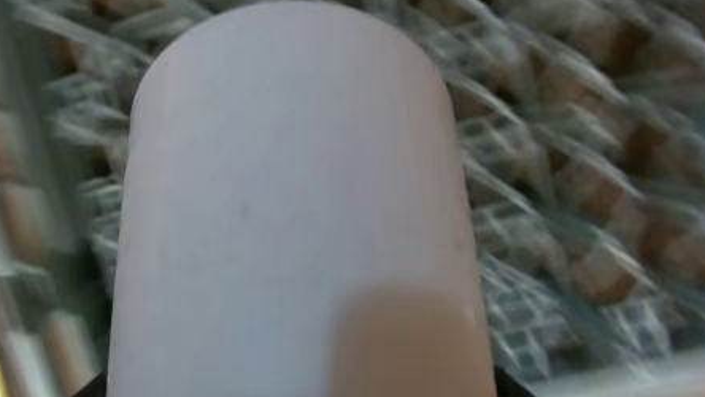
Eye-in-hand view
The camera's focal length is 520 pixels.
- Relative to the surface at column 308, row 350, how far back does the surface at column 65, row 351 sit? Round it.
- 18 centimetres
- Next, the distance between the surface at column 389, row 211 and the surface at column 65, row 351. Round it.
- 24 centimetres
- At what distance from the camera does the surface at column 113, row 172 appear? Round it.
- 29 centimetres
